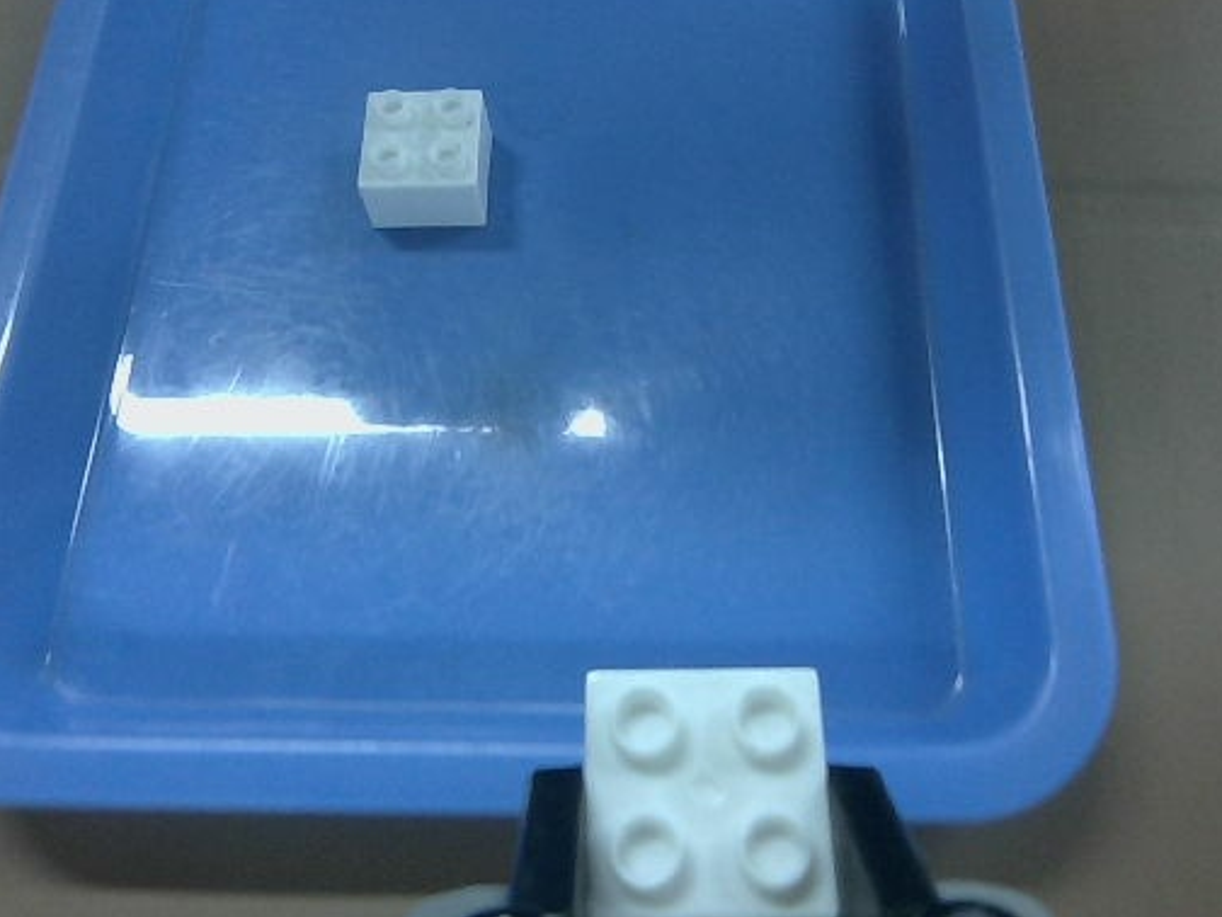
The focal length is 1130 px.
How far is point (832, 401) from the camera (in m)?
0.293
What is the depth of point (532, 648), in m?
0.269
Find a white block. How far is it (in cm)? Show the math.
Pixel: (704, 760)
Endpoints: (585, 796), (825, 796)
Apparent size = 825 - 585 = 240 px
Physical size ≈ 3.1 cm
Distance = focal length · physical size / apparent size = 1130 · 3.1 / 240 = 14.6 cm
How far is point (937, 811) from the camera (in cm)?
22.4
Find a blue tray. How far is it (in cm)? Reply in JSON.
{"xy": [301, 498], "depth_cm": 28.7}
